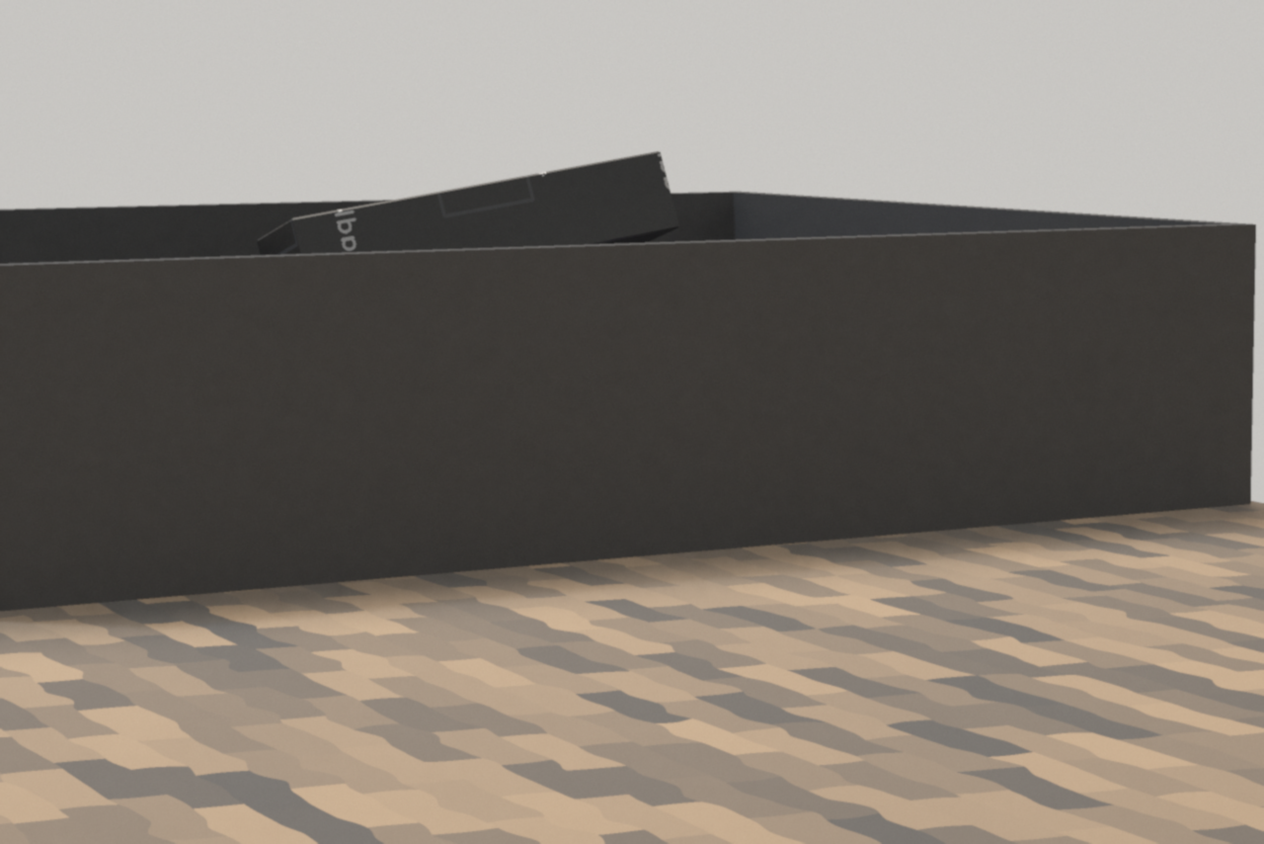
distance camera the box near column 500, row 213
Report lengths in feet. 5.4 feet
distance camera the surface at column 510, row 339
Report lengths in feet. 4.5 feet
distance camera the surface at column 247, row 491
Report lengths in feet. 4.3 feet
distance camera the surface at column 663, row 272
Report lengths in feet. 4.6 feet
distance camera the surface at column 874, row 428
Report lengths in feet. 4.8 feet
distance camera the surface at column 397, row 561
Report lengths in feet. 4.4 feet
